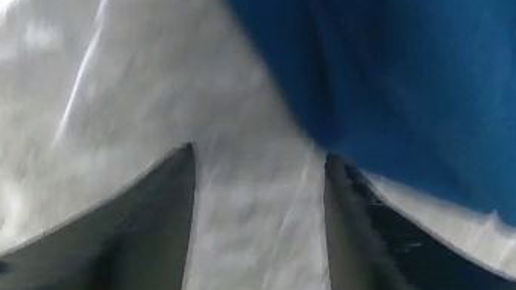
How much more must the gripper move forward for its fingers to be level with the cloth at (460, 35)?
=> Approx. 1.8 centimetres.
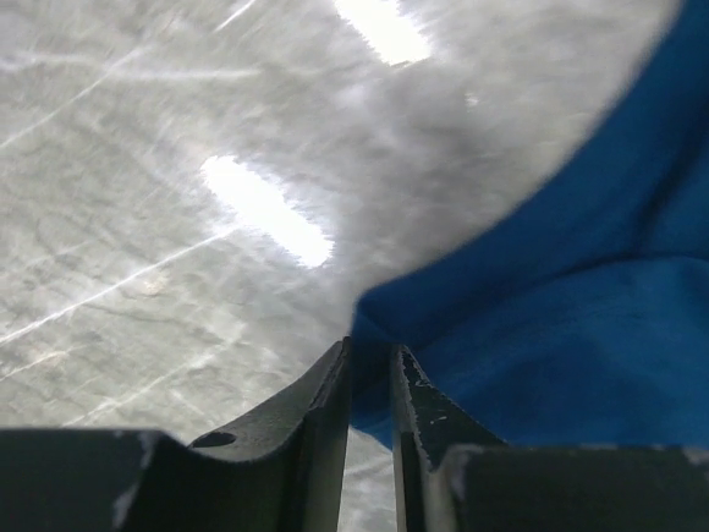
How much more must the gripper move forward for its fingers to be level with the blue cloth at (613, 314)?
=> Approx. 1.1 centimetres.
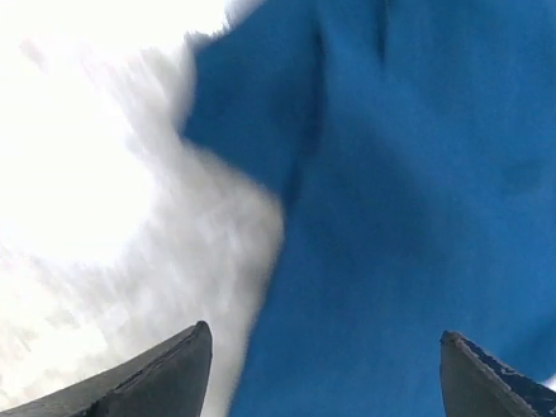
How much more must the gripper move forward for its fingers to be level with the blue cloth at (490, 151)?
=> Approx. 11.4 centimetres.
